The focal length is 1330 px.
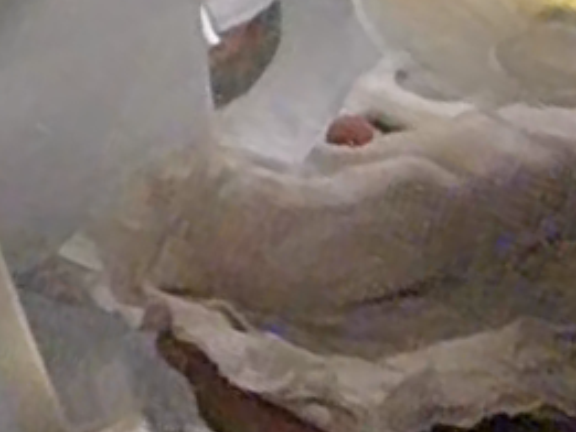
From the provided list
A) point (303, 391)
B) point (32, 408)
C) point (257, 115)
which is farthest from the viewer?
point (257, 115)

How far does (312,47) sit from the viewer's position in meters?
1.984

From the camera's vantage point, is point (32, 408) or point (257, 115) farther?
point (257, 115)

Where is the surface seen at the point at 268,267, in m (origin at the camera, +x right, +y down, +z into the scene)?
(-0.006, 0.016, 0.423)

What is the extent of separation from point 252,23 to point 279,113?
0.142m

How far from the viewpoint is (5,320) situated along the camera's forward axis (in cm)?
75.1

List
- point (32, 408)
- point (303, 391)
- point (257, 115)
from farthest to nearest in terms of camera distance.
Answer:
point (257, 115), point (32, 408), point (303, 391)

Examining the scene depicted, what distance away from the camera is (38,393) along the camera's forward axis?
29.32 inches

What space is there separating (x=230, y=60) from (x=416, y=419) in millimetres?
1598

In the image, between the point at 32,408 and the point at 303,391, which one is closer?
the point at 303,391

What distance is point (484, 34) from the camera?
4.200ft

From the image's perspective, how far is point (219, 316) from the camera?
39.7 centimetres

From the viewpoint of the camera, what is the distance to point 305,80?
77.46 inches

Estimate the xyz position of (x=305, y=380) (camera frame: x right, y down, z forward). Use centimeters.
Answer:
(0.5, 4.6, 37.4)

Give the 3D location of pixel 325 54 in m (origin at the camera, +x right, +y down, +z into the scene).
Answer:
(0.057, -0.245, 1.992)

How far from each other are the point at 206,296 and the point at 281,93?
1561mm

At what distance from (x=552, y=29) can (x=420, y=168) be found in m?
0.859

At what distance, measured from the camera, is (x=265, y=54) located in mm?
1951

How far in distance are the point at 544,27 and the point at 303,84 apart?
30.60 inches

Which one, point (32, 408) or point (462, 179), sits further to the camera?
point (32, 408)

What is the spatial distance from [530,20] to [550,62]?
0.047 meters

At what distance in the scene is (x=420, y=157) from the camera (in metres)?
0.397

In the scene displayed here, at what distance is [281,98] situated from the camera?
1956mm
